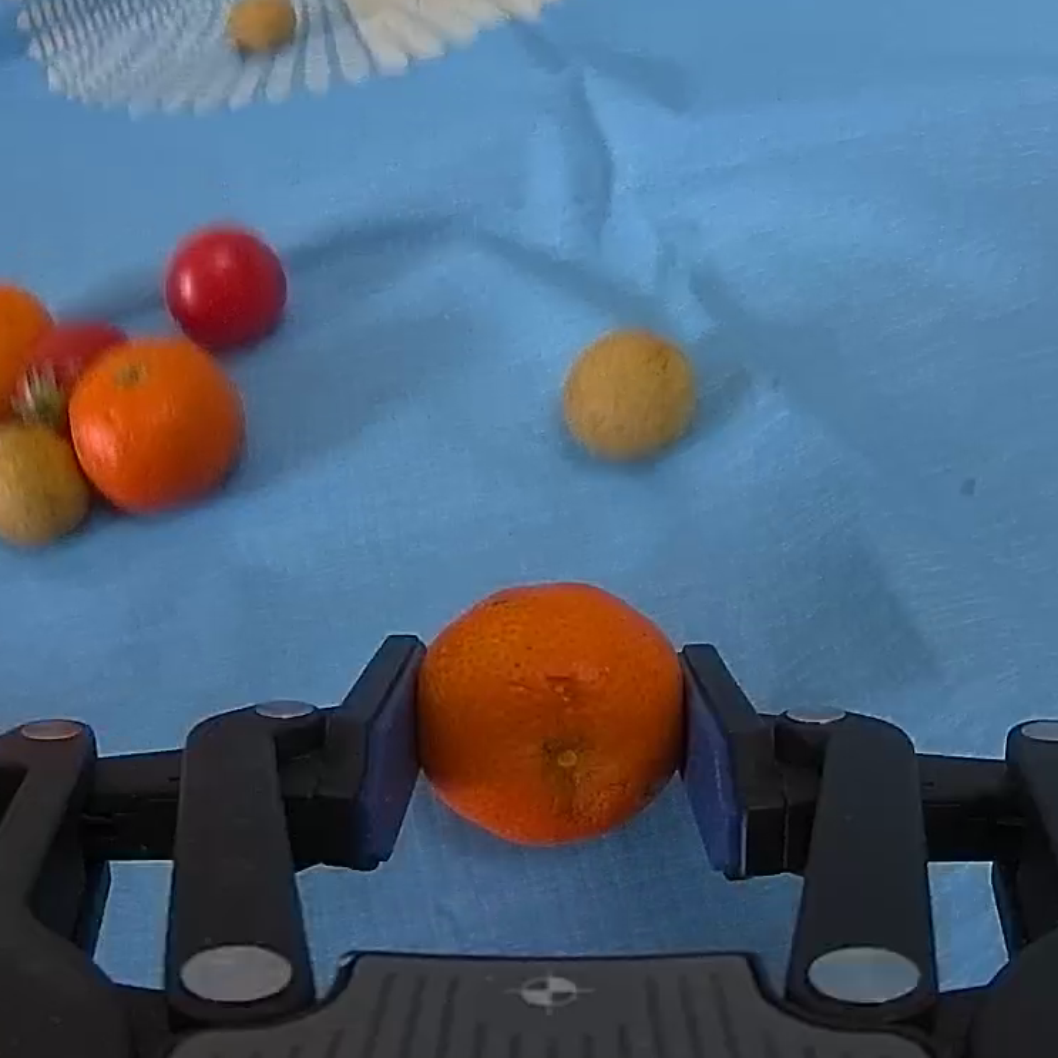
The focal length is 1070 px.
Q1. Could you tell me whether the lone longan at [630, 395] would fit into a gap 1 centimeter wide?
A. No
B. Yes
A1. A. No

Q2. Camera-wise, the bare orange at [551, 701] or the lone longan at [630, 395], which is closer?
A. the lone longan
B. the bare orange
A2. B. the bare orange

